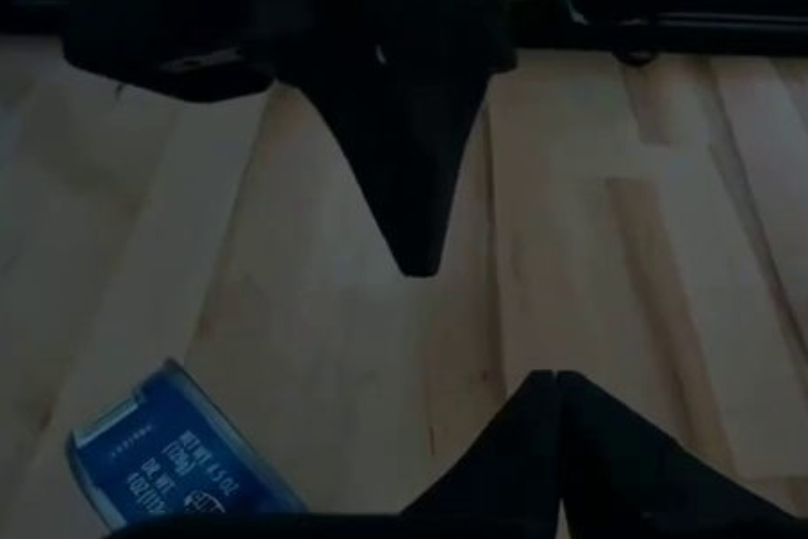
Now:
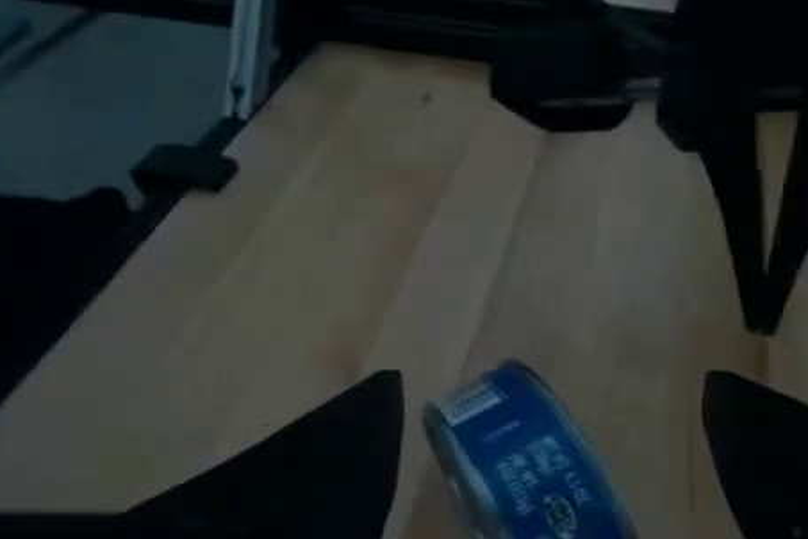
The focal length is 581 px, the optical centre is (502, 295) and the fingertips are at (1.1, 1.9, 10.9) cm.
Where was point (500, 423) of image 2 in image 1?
[132, 432]
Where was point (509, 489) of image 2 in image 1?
[142, 501]
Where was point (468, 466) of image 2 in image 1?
[91, 489]
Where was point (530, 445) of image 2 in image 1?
[167, 447]
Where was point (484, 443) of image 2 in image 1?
[112, 457]
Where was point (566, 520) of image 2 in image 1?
[212, 513]
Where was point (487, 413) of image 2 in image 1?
[120, 424]
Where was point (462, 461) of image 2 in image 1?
[86, 485]
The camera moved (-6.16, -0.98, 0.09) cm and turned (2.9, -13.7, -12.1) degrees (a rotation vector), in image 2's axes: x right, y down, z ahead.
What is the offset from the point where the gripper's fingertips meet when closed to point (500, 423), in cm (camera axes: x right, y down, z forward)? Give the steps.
In image 1: (132, 432)
Lens distortion: small
Corrected for the turn = (132, 432) rotated by (-2.9, 13.7, 12.1) degrees = (281, 387)
Shift in x = 281 − 500 = -219 px
Pixels from centre = 281 − 502 = -221 px
Depth = (focal length × move right − pixels from centre × move ahead) ÷ shift = (581 × (-6.16) − (-221) × 0.09) ÷ (-219) = (-3578.96 − (-19.89)) ÷ (-219) = -3559.07 ÷ (-219) = 16.3 cm
Right of the camera = (x − centre x) × depth ÷ focal length = (500 − 502) × 16.3 ÷ 581 = -0.1 cm
Down from the camera = (y − centre y) × depth ÷ focal length = (423 − 295) × 16.3 ÷ 581 = 3.6 cm
From the fingertips = (right, down, depth) − fingertips = (-0.1, 3.6, 16.3) − (1.1, 1.9, 10.9) = (-1.2, 1.7, 5.4) cm
Between the fingers? no
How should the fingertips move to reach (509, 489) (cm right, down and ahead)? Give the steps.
In image 1: (142, 501)
Lens distortion: small
Corrected for the turn = (142, 501) rotated by (-2.9, 13.7, 12.1) degrees = (275, 450)
Shift in x = 275 − 509 = -234 px
Pixels from centre = 275 − 502 = -227 px
Depth = (focal length × move right − pixels from centre × move ahead) ÷ shift = (581 × (-6.16) − (-227) × 0.09) ÷ (-234) = (-3578.96 − (-20.43)) ÷ (-234) = -3558.53 ÷ (-234) = 15.2 cm
Right of the camera = (x − centre x) × depth ÷ focal length = (509 − 502) × 15.2 ÷ 581 = 0.2 cm
Down from the camera = (y − centre y) × depth ÷ focal length = (489 − 295) × 15.2 ÷ 581 = 5.1 cm
From the fingertips = (right, down, depth) − fingertips = (0.2, 5.1, 15.2) − (1.1, 1.9, 10.9) = (-0.9, 3.2, 4.3) cm
Between the fingers? no
